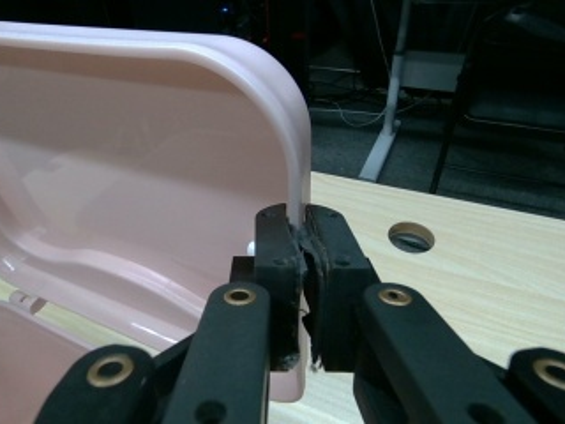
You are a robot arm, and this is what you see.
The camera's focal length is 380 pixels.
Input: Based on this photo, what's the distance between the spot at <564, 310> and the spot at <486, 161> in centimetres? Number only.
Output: 140.9
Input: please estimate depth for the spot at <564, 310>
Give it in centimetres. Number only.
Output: 36.0
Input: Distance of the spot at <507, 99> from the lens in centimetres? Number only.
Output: 111.3
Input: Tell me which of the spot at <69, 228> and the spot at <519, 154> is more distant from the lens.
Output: spot at <519, 154>
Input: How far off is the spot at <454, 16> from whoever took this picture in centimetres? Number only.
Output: 138.3
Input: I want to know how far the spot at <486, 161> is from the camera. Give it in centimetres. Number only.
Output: 161.0
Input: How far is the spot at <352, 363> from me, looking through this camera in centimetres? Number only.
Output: 7.8
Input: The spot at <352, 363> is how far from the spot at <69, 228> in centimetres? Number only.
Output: 17.0
